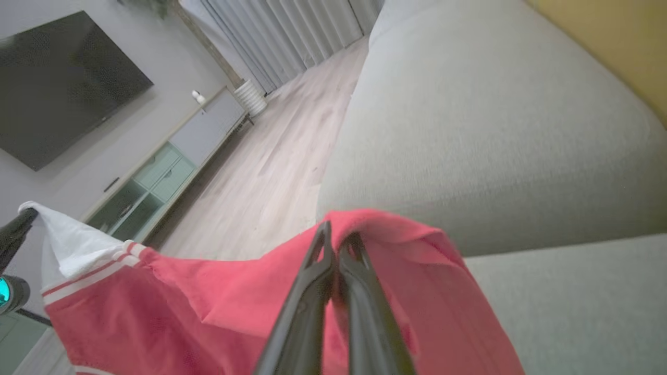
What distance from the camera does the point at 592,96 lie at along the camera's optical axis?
350mm

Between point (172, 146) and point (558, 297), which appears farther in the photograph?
point (172, 146)

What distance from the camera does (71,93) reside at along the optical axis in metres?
1.818

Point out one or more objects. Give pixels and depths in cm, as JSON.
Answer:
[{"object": "low pale cabinet", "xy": [156, 177], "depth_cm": 202.4}, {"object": "dark wall-mounted screen", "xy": [63, 83], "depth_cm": 178.9}]

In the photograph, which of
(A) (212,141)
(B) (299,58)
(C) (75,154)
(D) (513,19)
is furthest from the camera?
(B) (299,58)

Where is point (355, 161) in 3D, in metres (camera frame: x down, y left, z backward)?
(-0.102, -0.046, -0.555)

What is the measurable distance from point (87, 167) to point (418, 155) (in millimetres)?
2492

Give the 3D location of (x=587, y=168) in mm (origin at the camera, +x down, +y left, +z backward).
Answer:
(-50, -320, -313)

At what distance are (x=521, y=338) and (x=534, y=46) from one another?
56.1 cm

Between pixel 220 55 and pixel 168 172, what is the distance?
175.1cm

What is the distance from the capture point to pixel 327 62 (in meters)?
3.173

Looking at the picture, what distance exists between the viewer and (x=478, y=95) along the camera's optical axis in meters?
0.470

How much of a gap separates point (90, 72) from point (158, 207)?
1.197 meters

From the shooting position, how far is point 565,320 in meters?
0.196

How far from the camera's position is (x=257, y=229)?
1.356m

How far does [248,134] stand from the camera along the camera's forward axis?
2913mm

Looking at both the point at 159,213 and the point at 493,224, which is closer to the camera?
the point at 493,224

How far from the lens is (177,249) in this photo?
5.813 feet
